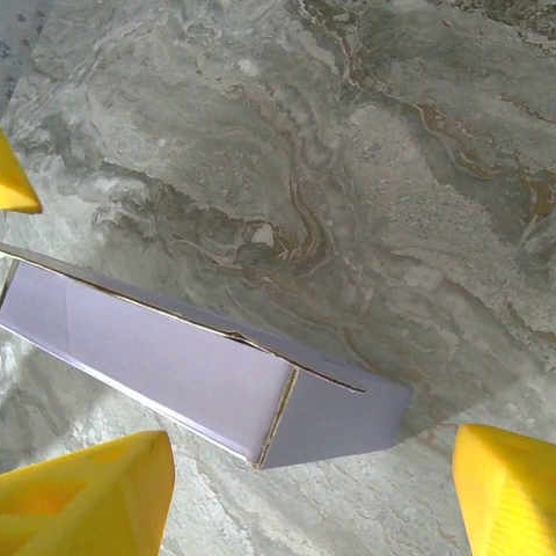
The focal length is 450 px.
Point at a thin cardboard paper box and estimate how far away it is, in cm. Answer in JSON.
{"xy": [262, 394], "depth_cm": 16.2}
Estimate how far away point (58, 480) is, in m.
0.07
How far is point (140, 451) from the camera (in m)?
0.08
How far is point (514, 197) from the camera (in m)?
0.28
